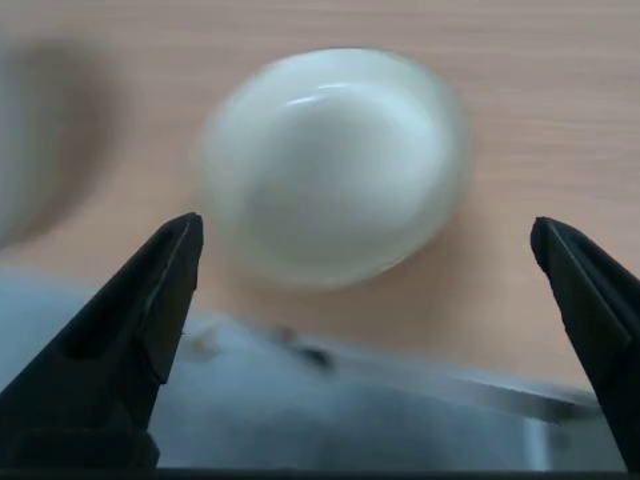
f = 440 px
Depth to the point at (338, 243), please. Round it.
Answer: Around 0.24 meters.
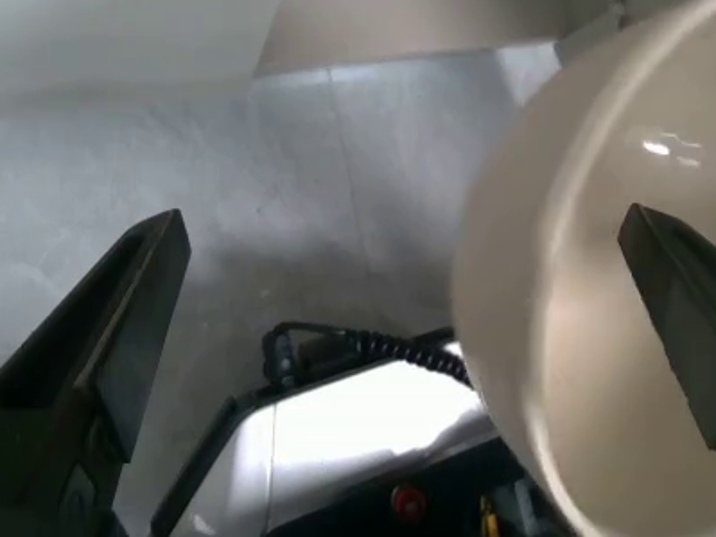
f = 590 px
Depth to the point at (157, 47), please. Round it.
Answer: Around 0.43 meters.
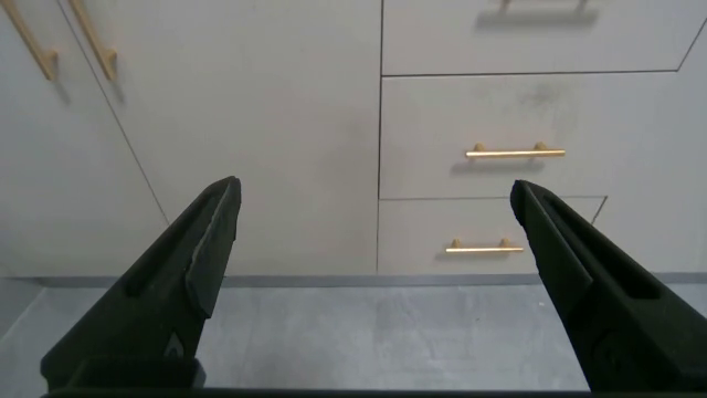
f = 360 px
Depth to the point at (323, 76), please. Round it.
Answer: Around 0.48 meters.
